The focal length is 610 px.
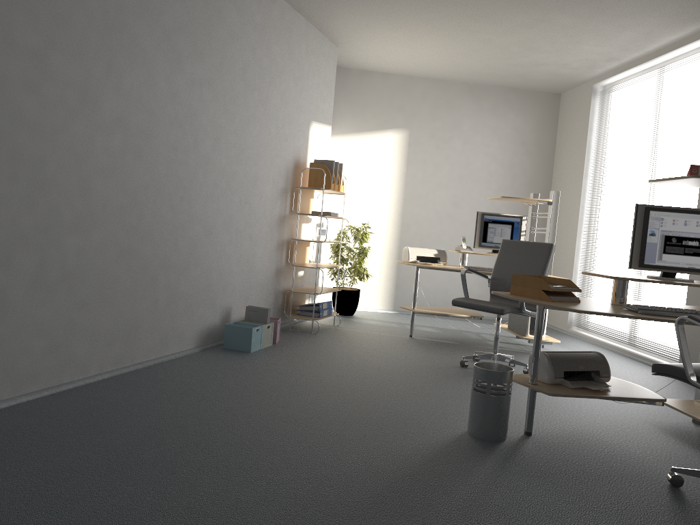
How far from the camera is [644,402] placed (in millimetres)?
3185

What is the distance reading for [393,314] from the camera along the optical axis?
7.61m

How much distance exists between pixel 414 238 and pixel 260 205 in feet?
9.49

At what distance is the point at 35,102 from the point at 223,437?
1901 millimetres

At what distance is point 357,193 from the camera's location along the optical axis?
299 inches

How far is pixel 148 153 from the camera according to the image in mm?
3878

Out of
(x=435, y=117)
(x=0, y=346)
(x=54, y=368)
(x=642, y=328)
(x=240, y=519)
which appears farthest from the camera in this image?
(x=435, y=117)

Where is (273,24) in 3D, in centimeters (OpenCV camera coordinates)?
(-66, -206, 525)

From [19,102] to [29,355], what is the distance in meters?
1.28

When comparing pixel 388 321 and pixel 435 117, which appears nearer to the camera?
pixel 388 321

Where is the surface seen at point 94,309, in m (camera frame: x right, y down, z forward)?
(-1.50, 0.28, 3.56)

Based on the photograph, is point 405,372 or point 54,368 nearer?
point 54,368

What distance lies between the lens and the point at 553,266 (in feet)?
25.2

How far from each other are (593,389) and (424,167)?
4.84 meters

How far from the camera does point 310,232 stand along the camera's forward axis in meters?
6.46

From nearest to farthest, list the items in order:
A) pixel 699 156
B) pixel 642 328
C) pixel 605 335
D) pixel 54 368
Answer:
1. pixel 54 368
2. pixel 699 156
3. pixel 642 328
4. pixel 605 335

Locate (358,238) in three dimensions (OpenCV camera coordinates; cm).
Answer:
(10, -27, 702)

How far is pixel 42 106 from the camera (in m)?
3.07

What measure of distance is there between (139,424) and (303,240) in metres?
3.03

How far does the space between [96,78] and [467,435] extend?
9.26ft

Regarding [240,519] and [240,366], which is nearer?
[240,519]

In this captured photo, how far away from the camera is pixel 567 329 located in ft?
23.6

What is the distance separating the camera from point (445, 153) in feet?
25.3
